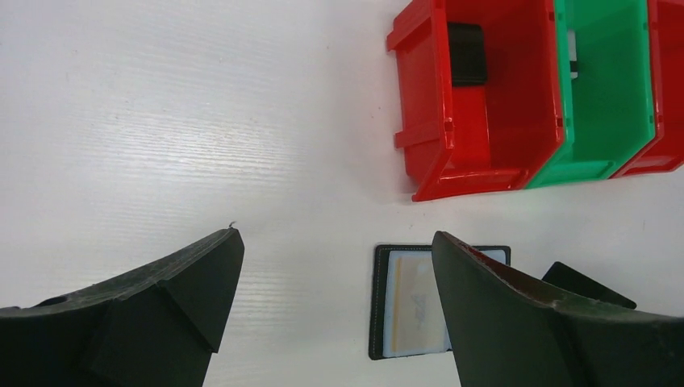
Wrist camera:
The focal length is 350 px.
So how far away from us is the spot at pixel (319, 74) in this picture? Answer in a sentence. Relative to the camera, the spot at pixel (319, 74) sits at a depth of 300 millimeters.
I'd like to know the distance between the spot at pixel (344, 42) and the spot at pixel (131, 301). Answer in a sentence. A string stretched from the spot at pixel (344, 42) to the spot at pixel (131, 301) would measure 286 millimeters.
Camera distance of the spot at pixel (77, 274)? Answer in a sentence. The camera sees the spot at pixel (77, 274) at a depth of 239 millimeters.
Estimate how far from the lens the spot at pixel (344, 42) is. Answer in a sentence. Looking through the camera, the spot at pixel (344, 42) is about 308 millimeters away.
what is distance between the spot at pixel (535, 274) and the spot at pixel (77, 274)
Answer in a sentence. A string stretched from the spot at pixel (535, 274) to the spot at pixel (77, 274) would measure 421 millimeters.
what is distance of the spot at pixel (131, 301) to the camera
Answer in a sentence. Looking through the camera, the spot at pixel (131, 301) is about 76 millimeters away.
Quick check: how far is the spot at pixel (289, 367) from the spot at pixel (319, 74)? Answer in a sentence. The estimated distance from the spot at pixel (319, 74) to the spot at pixel (289, 367) is 248 millimeters.
